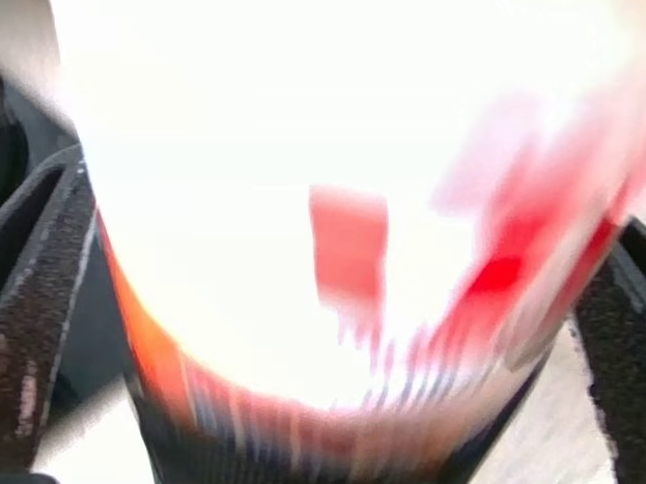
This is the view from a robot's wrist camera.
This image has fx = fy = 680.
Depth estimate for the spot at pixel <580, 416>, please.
205 mm
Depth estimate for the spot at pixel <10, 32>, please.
287 mm
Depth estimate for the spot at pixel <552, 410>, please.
205 mm
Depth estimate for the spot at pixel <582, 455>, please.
197 mm
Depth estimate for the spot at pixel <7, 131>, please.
252 mm
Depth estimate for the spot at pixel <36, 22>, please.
291 mm
